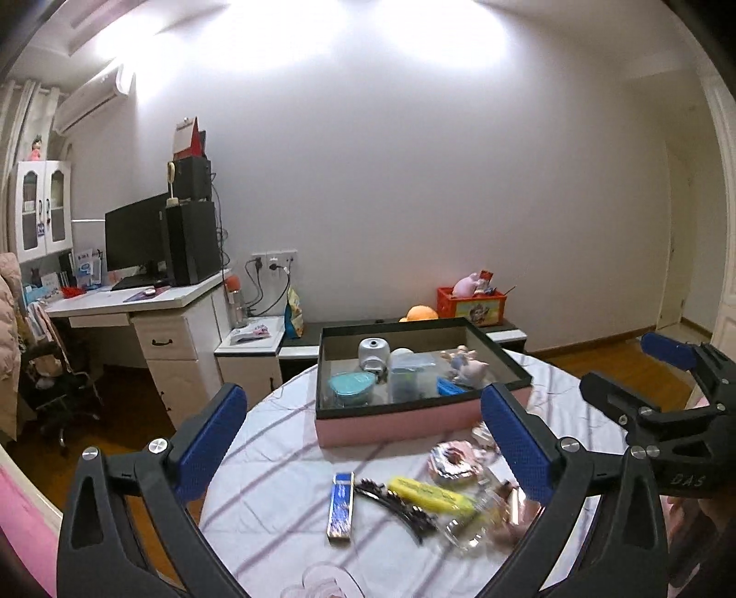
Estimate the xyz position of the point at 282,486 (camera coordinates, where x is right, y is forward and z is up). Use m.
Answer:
(-0.082, 0.240, -0.190)

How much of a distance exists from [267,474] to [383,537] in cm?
14.2

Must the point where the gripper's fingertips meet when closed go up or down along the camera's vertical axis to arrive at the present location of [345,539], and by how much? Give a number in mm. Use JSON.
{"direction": "down", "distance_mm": 168}

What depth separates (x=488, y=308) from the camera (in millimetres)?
1335

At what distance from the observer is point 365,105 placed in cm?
120.2

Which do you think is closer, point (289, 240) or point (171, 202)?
point (171, 202)

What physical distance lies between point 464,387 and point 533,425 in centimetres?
35.1

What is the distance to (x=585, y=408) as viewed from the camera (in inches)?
11.73

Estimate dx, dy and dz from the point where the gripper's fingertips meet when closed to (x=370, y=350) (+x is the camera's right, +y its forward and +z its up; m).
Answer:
(0.015, 0.305, -0.038)

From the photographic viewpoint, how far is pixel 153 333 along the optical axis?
0.914 metres

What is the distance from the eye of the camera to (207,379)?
3.415 feet

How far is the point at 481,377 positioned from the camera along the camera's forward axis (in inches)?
14.80

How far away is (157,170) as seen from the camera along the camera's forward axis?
1.198m

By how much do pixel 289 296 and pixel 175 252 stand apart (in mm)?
578

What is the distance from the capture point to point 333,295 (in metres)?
1.487

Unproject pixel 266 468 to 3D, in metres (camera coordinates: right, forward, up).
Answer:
(-0.105, 0.263, -0.183)

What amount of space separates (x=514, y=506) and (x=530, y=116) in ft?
6.335

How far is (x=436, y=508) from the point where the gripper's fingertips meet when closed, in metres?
0.187

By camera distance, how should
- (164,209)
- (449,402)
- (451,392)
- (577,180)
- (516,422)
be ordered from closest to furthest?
1. (516,422)
2. (449,402)
3. (451,392)
4. (164,209)
5. (577,180)

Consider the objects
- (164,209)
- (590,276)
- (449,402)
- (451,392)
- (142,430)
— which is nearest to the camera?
(449,402)

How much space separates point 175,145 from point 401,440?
1.456 m

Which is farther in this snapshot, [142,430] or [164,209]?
[142,430]

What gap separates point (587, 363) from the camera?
1.566m

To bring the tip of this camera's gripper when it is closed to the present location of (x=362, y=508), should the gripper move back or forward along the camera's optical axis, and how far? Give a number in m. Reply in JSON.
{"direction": "forward", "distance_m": 0.089}

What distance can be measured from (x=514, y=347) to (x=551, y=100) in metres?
1.645

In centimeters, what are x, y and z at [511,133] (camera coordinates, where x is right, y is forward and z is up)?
(87.7, 127.0, 99.6)

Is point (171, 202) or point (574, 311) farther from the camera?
point (574, 311)
